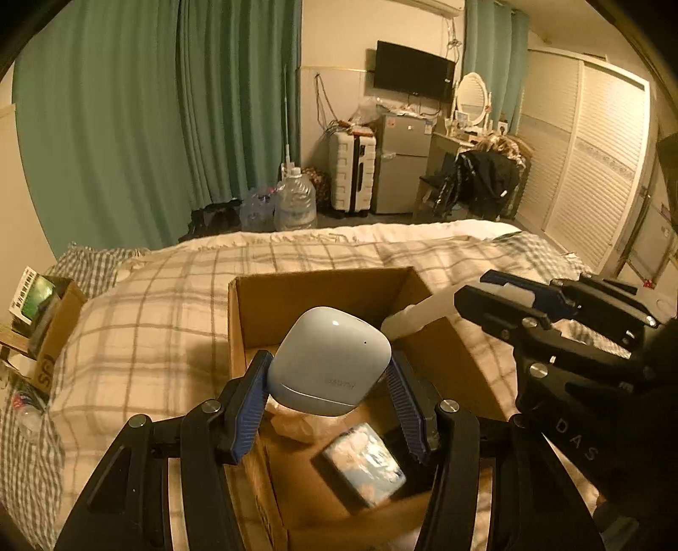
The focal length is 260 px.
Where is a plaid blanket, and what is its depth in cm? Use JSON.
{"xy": [147, 347], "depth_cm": 21.9}
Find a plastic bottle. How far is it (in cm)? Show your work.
Pixel: (295, 203)
Endpoints: (276, 199), (315, 197)
Span in pixels = sqrt((315 - 276)^2 + (199 - 197)^2) = 39 px
Real span ≈ 24.2 cm
Depth = focal length * real span / span in pixels = 260 * 24.2 / 39 = 161.3 cm
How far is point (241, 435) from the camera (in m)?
0.070
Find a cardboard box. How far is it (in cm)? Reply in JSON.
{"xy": [307, 507], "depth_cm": 17.3}
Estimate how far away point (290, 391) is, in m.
0.097
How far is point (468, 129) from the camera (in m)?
1.693
